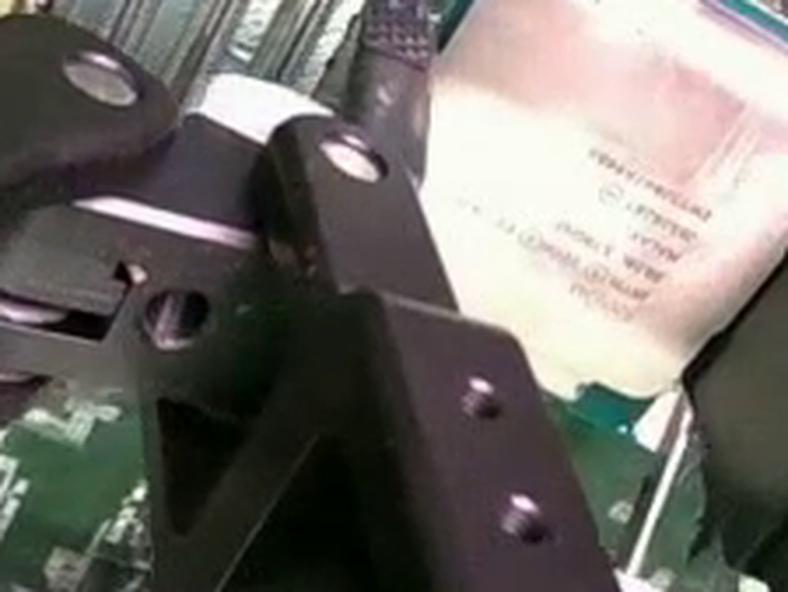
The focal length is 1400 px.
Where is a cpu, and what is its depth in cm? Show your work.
Pixel: (660, 197)
Edges: (434, 60), (771, 267)
Apparent span = √((771 - 434)² + (267 - 60)²) = 395 px
Physical span ≈ 4.2 cm
Depth = focal length · physical span / apparent span = 1400 · 4.2 / 395 = 14.9 cm
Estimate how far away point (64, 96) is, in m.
0.101
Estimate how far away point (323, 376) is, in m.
0.091
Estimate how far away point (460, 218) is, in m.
0.146
